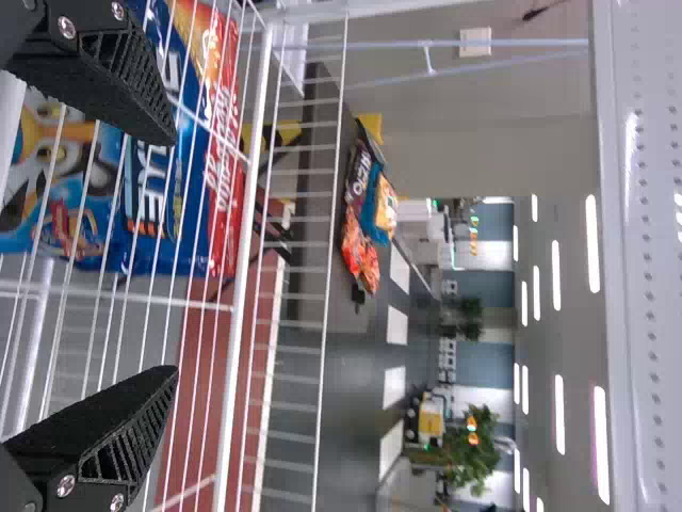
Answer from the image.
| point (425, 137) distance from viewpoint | 1697 mm |
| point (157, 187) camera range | 385 mm |
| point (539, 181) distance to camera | 2020 mm |
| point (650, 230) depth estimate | 350 mm |
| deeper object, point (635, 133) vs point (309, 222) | point (309, 222) |
